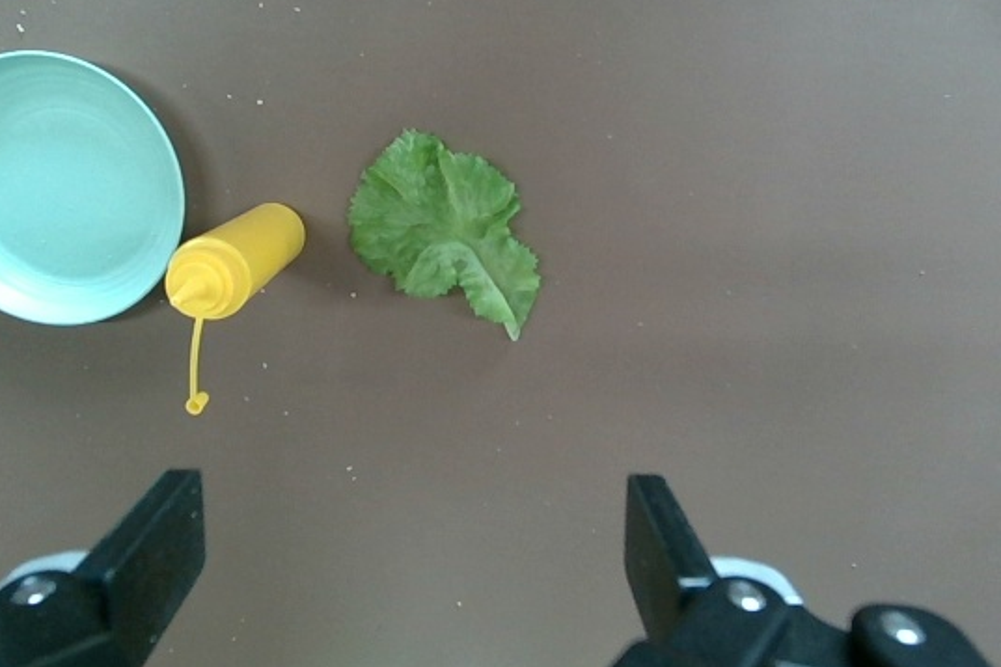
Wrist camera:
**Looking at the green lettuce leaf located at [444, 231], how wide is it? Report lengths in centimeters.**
approximately 14.6 centimeters

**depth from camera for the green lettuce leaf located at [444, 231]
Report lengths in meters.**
approximately 0.530 meters

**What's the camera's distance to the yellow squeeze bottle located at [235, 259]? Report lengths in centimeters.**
approximately 40.4 centimeters

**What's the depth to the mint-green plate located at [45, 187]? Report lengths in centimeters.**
approximately 53.3 centimeters

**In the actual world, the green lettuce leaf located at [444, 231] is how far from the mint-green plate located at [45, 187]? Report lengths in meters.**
approximately 0.299 meters

